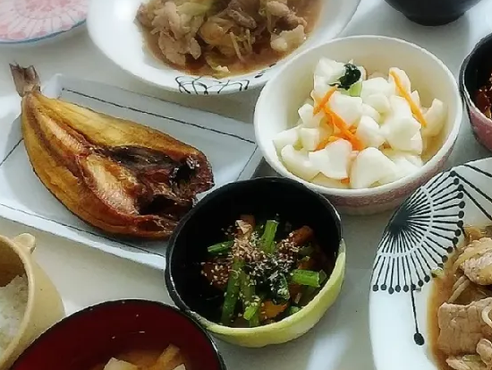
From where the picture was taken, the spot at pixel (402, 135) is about 55.2 centimetres away.
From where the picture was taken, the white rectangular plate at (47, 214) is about 57.9 centimetres away.
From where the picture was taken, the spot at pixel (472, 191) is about 54.1 centimetres away.
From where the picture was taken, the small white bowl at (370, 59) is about 60.4 centimetres away.
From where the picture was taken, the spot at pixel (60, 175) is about 58.0 centimetres away.
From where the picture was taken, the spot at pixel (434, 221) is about 53.5 centimetres away.
